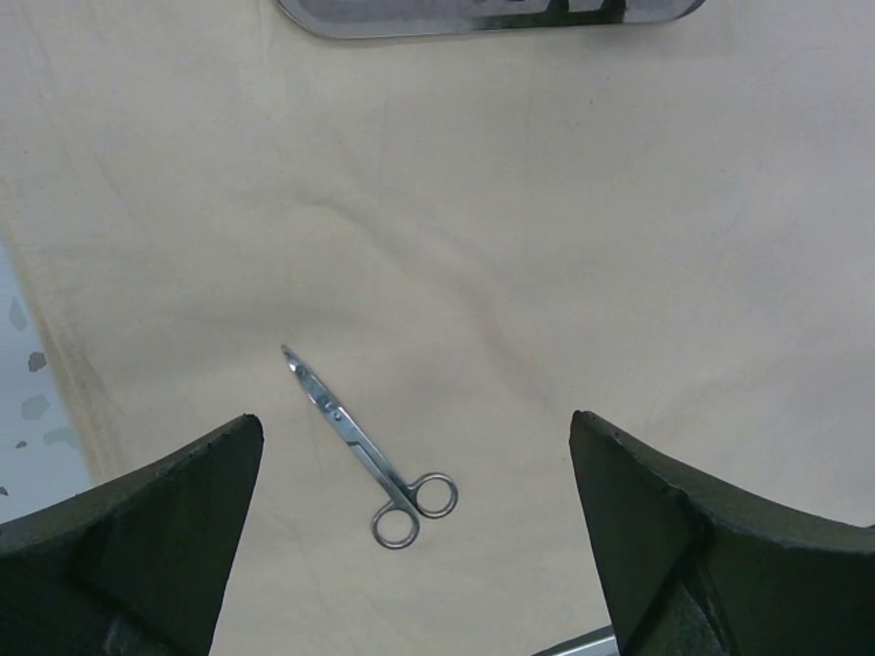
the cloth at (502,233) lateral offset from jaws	right by 4 cm
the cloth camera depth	30 cm
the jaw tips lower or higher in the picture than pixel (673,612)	higher
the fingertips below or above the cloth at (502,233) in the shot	below
